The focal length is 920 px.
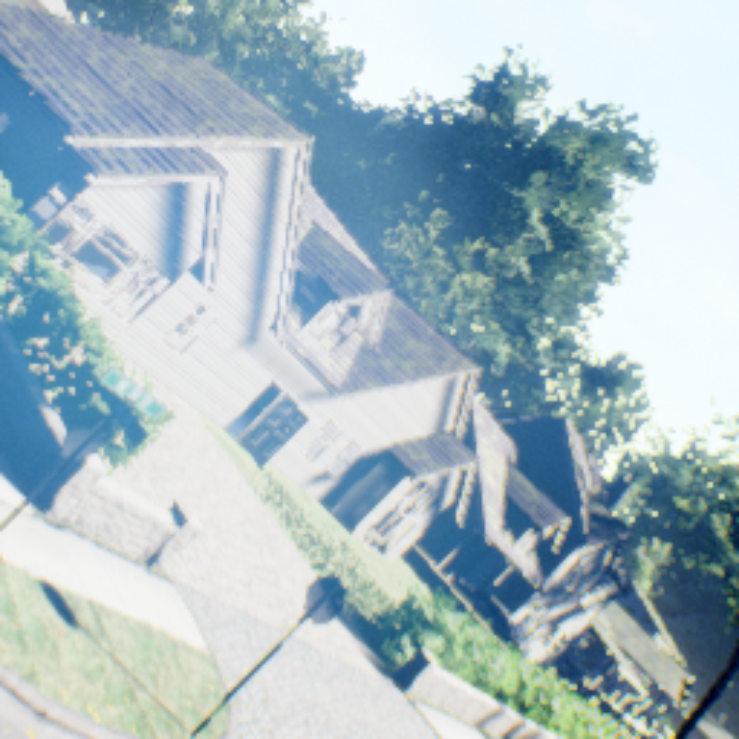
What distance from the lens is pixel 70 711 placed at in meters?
9.25

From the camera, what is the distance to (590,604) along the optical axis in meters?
64.3

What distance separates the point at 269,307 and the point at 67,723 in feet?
64.3

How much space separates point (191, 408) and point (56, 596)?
58.3 feet

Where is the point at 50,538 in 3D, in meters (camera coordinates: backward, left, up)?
(-11.72, 3.99, -1.99)

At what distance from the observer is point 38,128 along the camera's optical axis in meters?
20.7

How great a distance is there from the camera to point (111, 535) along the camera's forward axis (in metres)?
13.3

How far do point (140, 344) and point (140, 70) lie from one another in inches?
304

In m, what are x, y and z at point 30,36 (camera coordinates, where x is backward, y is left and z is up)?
(-24.07, 9.70, 9.41)

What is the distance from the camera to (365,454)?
36.4 meters

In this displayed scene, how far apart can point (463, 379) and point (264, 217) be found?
1436 cm

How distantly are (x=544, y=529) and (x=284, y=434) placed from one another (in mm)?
23175

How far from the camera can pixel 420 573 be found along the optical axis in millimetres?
45306

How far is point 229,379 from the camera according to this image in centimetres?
2894

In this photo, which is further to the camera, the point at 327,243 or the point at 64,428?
the point at 327,243

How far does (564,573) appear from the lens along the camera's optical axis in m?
57.6

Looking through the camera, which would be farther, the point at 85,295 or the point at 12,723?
the point at 85,295

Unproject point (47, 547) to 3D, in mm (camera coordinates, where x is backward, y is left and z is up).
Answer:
(-11453, 3927, -2049)

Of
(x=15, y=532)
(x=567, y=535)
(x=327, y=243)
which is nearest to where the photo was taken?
(x=15, y=532)

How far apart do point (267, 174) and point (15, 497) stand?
48.5ft

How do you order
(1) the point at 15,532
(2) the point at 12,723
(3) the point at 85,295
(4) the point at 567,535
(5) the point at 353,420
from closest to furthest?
(2) the point at 12,723 → (1) the point at 15,532 → (3) the point at 85,295 → (5) the point at 353,420 → (4) the point at 567,535

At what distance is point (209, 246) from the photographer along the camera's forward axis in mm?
22669

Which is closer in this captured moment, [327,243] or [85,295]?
[85,295]
